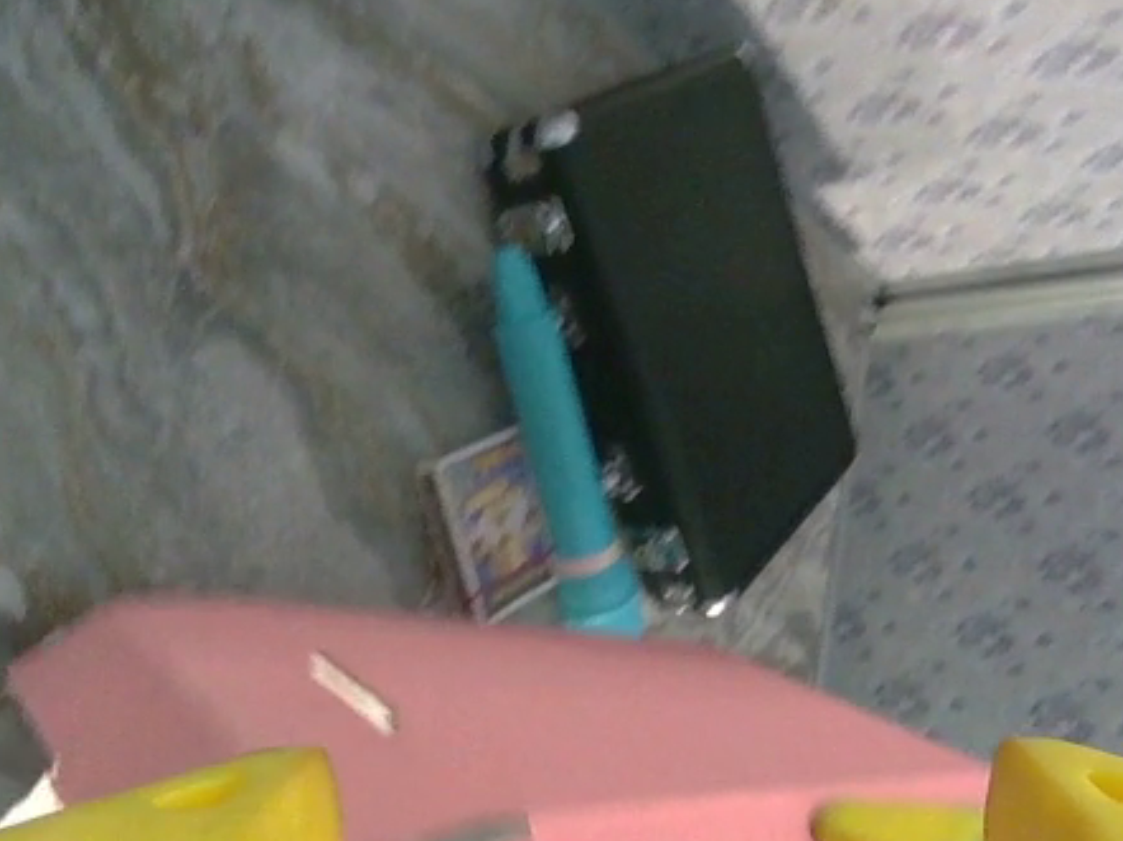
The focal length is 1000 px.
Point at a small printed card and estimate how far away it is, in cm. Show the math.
Location: (494, 524)
Opposite edges: (468, 444), (518, 610)
Size in pixels = √((518 − 468)² + (610 − 444)²) = 173 px
Physical size ≈ 9.1 cm
Distance from the camera = focal length × physical size ÷ size in pixels = 1000 × 9.1 ÷ 173 = 52.6 cm
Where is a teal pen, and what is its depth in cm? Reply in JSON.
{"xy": [557, 445], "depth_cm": 52.0}
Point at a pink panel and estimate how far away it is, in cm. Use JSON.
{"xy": [583, 740], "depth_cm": 23.6}
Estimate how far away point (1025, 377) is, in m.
0.869
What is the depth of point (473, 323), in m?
0.530
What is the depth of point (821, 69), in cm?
67.9
